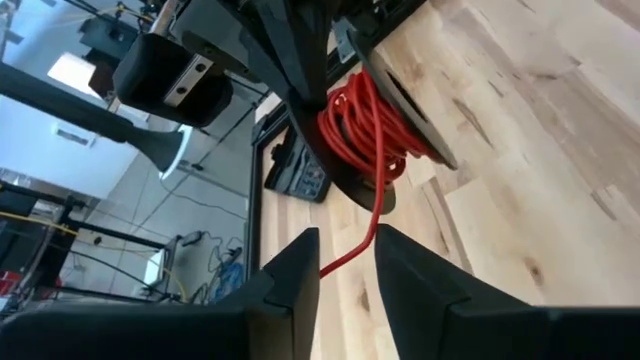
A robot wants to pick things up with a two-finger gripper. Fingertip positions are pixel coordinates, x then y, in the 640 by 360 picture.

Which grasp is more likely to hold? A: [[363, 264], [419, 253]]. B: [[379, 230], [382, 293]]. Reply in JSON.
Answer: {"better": "B", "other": "slips"}

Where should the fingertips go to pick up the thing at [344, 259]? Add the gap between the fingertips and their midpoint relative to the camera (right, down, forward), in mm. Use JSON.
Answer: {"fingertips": [[371, 234], [374, 289]], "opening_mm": 28, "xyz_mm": [25, 38, 159]}

